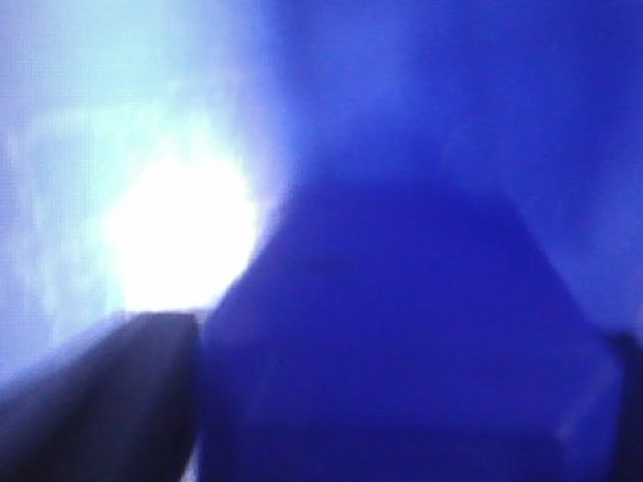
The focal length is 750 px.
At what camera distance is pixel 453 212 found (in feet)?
0.49

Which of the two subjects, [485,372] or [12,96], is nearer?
[485,372]

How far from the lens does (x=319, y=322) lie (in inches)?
3.40

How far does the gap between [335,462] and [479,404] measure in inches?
0.62

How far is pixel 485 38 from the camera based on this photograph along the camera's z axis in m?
0.15

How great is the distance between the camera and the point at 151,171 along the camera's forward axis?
156 millimetres

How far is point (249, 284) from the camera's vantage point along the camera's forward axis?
0.10 metres

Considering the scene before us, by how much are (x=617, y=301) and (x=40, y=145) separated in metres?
0.12

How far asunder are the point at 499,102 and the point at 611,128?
0.076 ft

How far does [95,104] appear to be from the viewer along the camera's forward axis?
157 mm

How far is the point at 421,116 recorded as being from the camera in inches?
5.98

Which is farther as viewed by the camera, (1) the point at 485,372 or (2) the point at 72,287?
(2) the point at 72,287

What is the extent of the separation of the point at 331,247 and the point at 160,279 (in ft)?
0.17

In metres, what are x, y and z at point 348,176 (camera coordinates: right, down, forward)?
(0.005, -0.013, 0.153)

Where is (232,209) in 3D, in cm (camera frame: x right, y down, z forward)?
(-1.8, -0.6, 15.5)

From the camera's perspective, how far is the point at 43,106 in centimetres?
15.8

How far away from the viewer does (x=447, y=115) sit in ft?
0.50

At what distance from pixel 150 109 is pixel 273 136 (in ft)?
0.09

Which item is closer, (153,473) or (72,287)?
(153,473)

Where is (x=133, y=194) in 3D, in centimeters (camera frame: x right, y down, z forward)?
(-3.8, -1.0, 15.7)

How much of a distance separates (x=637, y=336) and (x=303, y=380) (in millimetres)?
95
